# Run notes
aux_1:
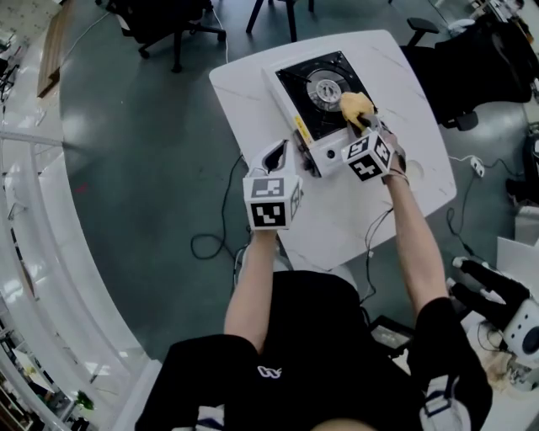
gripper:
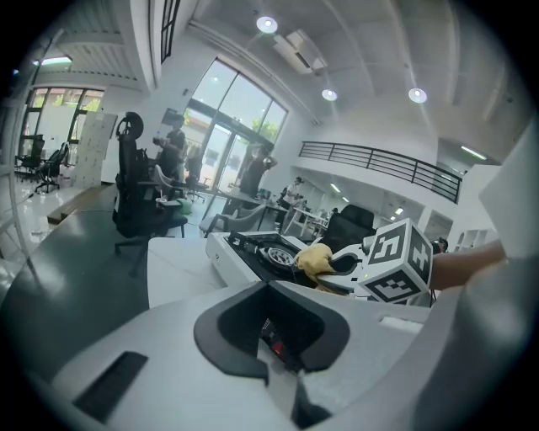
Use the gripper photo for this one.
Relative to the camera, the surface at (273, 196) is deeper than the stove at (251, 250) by 5.25 meters.
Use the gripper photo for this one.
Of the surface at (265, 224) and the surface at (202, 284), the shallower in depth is the surface at (202, 284).
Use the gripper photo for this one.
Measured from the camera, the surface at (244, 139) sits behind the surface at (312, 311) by 4.10 meters.
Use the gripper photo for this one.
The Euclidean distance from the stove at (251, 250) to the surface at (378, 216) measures 6.73 meters.
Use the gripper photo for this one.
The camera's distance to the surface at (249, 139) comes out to 4.25 meters.
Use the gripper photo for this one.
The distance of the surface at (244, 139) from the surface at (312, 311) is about 5.06 meters.
